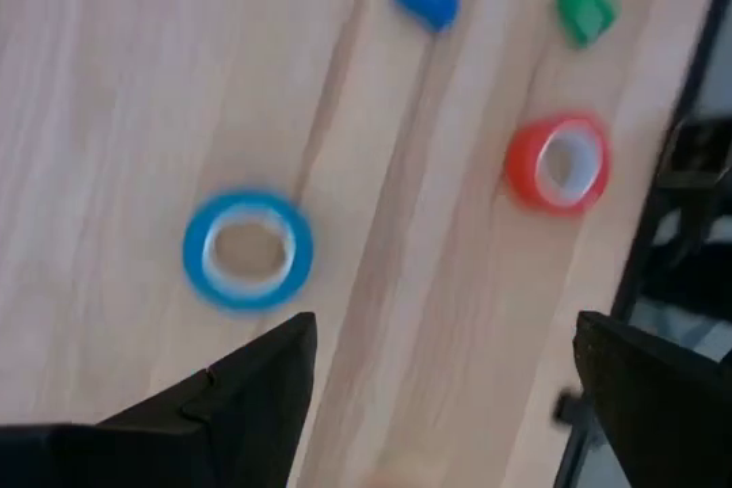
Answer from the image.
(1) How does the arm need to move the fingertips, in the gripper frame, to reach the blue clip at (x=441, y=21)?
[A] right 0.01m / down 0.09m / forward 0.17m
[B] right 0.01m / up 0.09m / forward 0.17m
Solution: [B] right 0.01m / up 0.09m / forward 0.17m
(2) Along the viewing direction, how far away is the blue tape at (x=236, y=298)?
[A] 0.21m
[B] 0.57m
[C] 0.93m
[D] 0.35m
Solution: [A] 0.21m
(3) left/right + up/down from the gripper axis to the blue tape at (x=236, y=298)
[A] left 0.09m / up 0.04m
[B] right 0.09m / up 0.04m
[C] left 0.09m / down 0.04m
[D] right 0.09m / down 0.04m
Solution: [C] left 0.09m / down 0.04m
